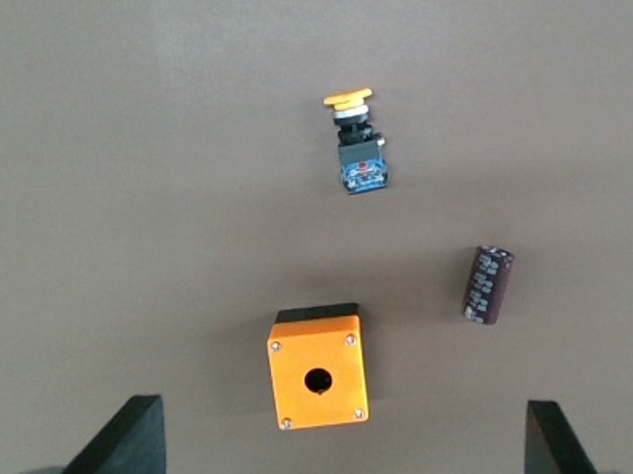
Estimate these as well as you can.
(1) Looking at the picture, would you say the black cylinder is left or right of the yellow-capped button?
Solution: right
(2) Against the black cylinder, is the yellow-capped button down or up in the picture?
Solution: up
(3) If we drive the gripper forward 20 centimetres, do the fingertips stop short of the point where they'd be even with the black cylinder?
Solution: yes
